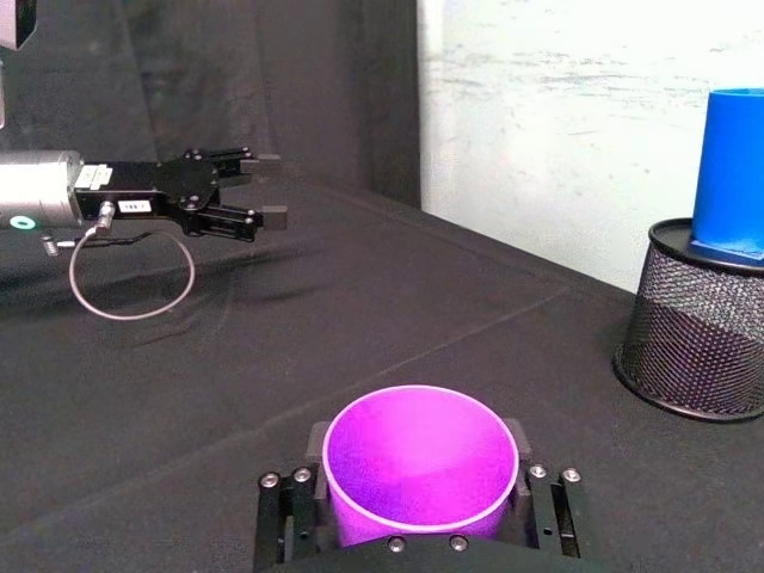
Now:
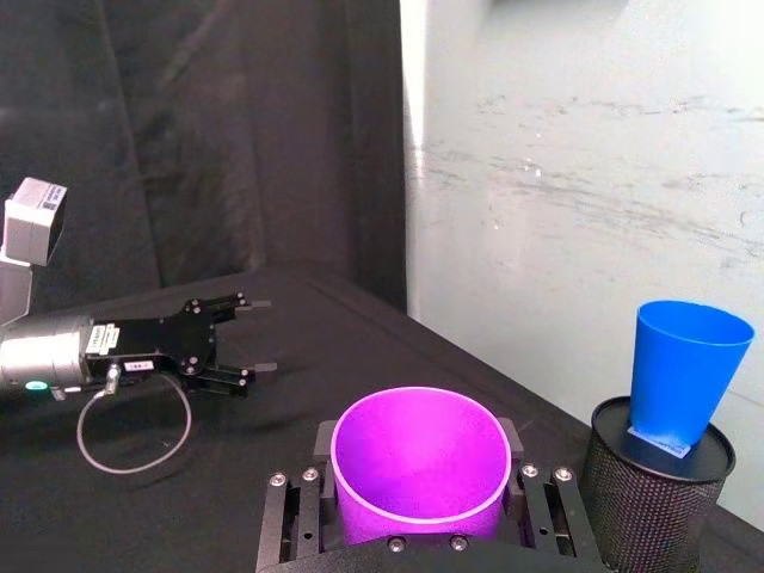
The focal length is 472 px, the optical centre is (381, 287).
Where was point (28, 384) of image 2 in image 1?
[12, 220]
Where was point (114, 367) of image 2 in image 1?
[106, 204]
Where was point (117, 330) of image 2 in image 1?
[110, 169]
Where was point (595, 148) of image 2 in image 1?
[631, 22]
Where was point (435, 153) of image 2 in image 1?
[451, 61]
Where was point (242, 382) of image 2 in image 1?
[249, 220]
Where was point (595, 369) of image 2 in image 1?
[625, 274]
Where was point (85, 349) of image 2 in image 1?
[74, 183]
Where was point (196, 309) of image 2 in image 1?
[197, 157]
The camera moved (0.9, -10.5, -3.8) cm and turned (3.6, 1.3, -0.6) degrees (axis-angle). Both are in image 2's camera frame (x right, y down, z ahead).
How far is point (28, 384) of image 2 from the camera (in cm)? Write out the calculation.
Same point in image 1: (12, 220)
Lens distortion: small
Without the rotation = (12, 220) rotated by (-3.6, -1.3, 0.6) degrees = (-2, 245)
Disparity in y = 245 − 384 = -139 px
Pixels from centre = 245 − 287 = -42 px
Depth = (focal length × move down − pixels from centre × move ahead) ÷ disparity = (472 × (-10.5) − (-42) × (-3.8)) ÷ (-139) = (-4956 − 159.6) ÷ (-139) = -5115.6 ÷ (-139) = 36.8 cm
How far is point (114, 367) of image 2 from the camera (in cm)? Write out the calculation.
Same point in image 1: (106, 204)
Lens distortion: small
Without the rotation = (106, 204) rotated by (-3.6, -1.3, 0.6) degrees = (95, 230)
Disparity in y = 230 − 367 = -137 px
Pixels from centre = 230 − 287 = -57 px
Depth = (focal length × move down − pixels from centre × move ahead) ÷ disparity = (472 × (-10.5) − (-57) × (-3.8)) ÷ (-137) = (-4956 − 216.6) ÷ (-137) = -5172.6 ÷ (-137) = 37.8 cm
